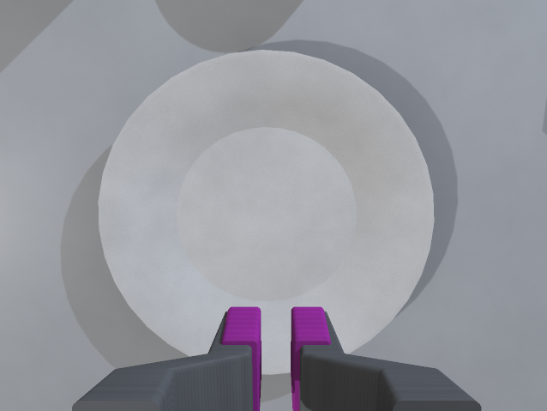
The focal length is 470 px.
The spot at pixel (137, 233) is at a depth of 286 mm.
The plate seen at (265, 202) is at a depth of 292 mm.
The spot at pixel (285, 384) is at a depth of 326 mm.
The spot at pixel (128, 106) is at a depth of 282 mm.
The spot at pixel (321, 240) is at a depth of 298 mm.
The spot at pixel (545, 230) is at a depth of 301 mm.
